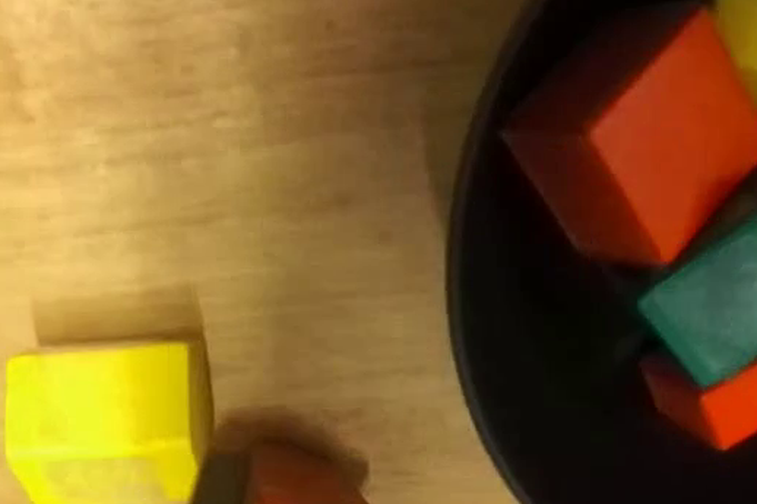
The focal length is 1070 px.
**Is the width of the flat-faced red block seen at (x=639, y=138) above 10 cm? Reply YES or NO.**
NO

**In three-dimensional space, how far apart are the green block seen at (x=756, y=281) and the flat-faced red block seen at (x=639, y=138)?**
3.9 cm

